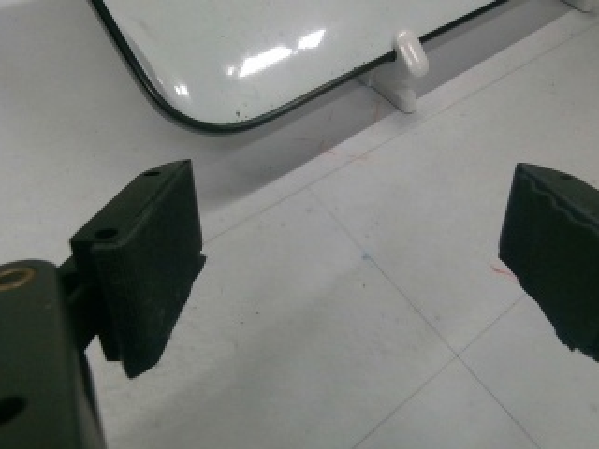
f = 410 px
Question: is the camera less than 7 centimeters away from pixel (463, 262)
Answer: no

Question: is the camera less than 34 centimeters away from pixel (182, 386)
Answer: yes

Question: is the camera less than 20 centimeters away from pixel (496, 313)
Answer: yes

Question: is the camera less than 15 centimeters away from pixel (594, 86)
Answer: no

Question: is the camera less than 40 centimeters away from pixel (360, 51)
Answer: yes

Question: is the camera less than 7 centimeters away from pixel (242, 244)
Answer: no

